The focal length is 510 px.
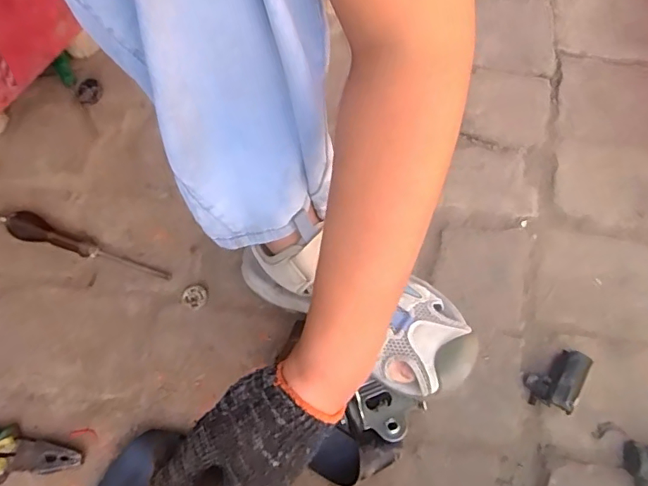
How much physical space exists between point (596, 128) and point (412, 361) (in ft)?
1.368

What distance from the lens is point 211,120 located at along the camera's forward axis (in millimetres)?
321

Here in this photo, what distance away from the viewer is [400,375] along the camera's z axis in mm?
434

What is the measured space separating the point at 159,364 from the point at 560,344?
0.434 metres

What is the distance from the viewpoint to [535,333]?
56.3 centimetres

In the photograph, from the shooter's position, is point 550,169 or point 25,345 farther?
point 550,169

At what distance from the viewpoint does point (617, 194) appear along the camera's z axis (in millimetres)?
612

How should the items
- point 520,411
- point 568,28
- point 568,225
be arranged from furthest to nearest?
1. point 568,28
2. point 568,225
3. point 520,411

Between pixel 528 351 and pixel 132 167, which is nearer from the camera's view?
pixel 528 351

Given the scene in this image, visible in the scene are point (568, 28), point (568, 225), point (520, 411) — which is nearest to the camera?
point (520, 411)

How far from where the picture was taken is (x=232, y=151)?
14.11 inches

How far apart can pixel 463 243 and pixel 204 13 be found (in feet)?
1.337

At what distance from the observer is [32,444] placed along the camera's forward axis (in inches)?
19.89

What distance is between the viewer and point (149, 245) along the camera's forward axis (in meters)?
0.593

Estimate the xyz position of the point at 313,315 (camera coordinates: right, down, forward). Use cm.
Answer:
(-0.6, 4.4, 30.9)

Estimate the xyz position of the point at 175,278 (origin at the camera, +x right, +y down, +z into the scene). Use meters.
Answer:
(-0.167, 0.040, 0.573)

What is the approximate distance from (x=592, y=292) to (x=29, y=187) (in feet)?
2.173

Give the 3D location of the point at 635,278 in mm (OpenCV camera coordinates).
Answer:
(355, 41, 583)

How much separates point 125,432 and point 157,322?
4.55 inches

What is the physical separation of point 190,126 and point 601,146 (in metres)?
0.527

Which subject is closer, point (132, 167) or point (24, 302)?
point (24, 302)

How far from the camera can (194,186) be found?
1.249 feet

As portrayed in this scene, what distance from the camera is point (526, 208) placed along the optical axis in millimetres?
604
